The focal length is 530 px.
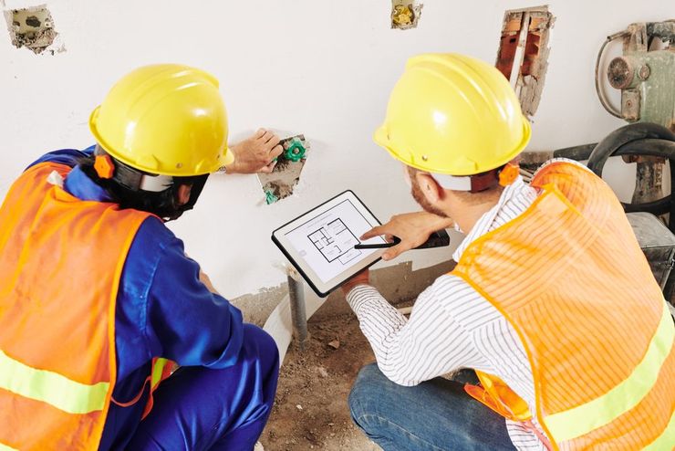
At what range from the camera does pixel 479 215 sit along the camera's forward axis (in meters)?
1.14

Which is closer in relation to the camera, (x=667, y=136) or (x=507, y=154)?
(x=507, y=154)

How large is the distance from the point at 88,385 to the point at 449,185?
2.65 ft

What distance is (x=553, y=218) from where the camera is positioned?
3.29ft

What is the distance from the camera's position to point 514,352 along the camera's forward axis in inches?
38.7

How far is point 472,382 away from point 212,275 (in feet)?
3.06

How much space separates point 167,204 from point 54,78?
1.61ft

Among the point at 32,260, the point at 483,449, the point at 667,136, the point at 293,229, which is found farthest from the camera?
the point at 667,136

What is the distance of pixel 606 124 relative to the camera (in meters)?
2.14

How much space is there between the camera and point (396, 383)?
4.44 feet

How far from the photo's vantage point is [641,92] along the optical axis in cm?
195

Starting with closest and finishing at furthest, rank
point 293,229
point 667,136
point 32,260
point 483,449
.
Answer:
point 32,260
point 483,449
point 293,229
point 667,136

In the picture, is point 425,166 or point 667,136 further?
point 667,136

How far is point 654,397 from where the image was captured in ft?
3.33

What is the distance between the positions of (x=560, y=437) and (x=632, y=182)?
1712mm

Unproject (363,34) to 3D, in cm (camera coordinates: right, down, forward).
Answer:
(8, -56, 154)

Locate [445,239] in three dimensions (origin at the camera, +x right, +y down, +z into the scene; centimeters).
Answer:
(30, 4, 148)

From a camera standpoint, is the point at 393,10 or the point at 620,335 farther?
the point at 393,10

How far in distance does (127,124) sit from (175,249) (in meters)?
0.27

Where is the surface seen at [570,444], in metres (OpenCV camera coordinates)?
(0.45, 0.42, 1.01)

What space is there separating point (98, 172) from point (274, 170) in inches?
27.9

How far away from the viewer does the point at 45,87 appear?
1303 millimetres

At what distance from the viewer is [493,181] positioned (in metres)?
1.13
